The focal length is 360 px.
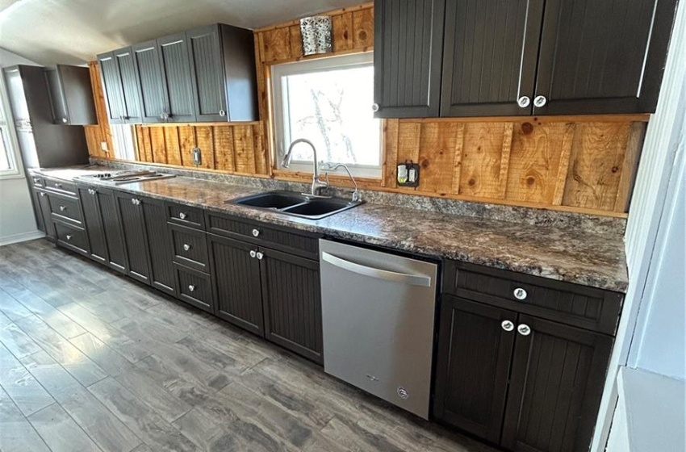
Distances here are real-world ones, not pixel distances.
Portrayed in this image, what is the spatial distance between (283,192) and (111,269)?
2.13 meters

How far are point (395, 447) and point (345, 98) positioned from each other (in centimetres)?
205

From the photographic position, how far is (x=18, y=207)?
4461 millimetres

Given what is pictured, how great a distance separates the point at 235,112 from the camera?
2.66m

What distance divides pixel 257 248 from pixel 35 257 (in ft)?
10.9

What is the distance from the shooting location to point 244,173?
3104 mm

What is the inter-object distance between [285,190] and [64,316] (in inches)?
75.2

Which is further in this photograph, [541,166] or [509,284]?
[541,166]

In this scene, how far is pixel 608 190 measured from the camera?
5.44ft

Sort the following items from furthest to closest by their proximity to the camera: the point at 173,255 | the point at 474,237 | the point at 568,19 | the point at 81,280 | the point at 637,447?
the point at 81,280 > the point at 173,255 > the point at 474,237 > the point at 568,19 > the point at 637,447

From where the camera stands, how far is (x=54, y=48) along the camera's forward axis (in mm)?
3836

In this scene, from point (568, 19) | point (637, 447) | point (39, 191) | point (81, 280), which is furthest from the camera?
point (39, 191)

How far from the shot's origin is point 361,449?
162cm

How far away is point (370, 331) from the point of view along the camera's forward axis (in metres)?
1.80

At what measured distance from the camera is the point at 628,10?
48.1 inches

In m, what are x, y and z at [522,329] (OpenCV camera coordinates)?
(0.69, 0.40, 1.39)

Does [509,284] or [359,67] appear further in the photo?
[359,67]

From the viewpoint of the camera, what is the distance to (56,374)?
2100 mm

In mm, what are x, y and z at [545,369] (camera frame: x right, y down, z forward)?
(770, 546, 1385)

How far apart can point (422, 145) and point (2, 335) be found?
3.10m

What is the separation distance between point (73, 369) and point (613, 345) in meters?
2.71

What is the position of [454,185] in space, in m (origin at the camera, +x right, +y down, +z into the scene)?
(0.63, -0.23, 2.05)

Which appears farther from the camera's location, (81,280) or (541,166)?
(81,280)
